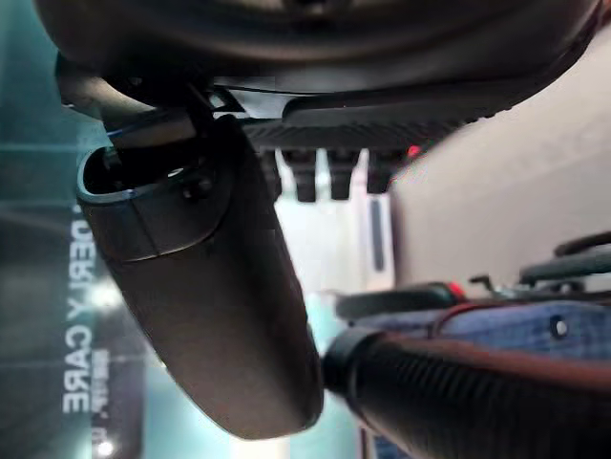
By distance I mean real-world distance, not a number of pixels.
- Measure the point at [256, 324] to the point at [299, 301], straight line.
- 14 millimetres
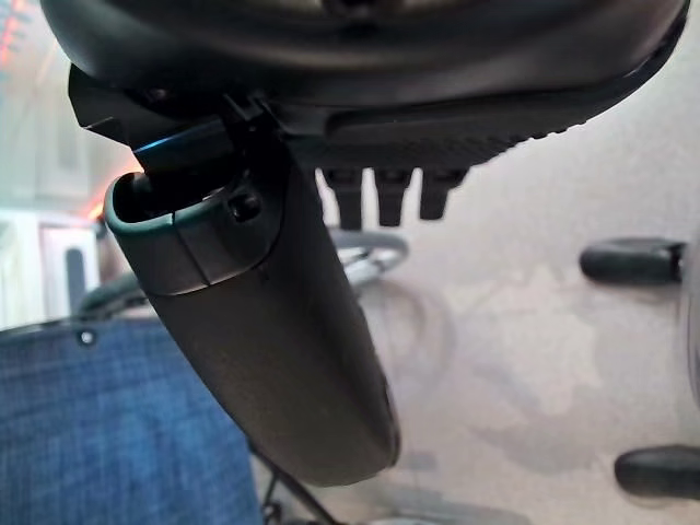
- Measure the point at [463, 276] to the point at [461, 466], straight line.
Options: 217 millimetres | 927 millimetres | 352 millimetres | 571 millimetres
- 352 millimetres
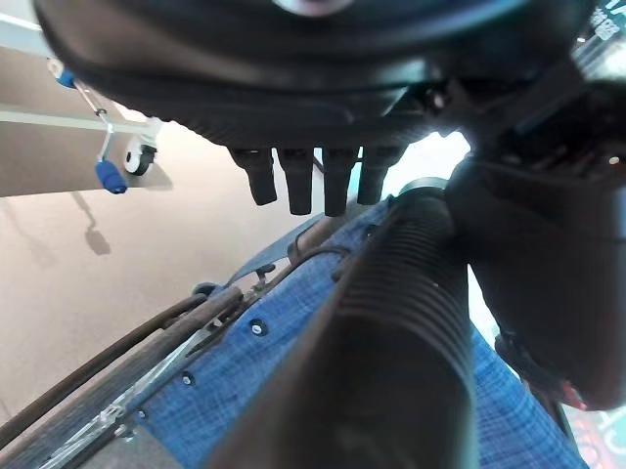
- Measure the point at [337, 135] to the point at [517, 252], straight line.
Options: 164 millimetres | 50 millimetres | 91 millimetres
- 50 millimetres
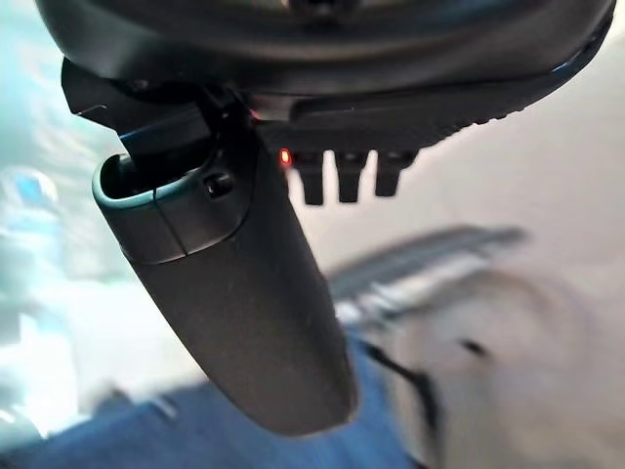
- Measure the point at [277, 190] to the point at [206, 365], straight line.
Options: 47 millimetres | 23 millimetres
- 47 millimetres
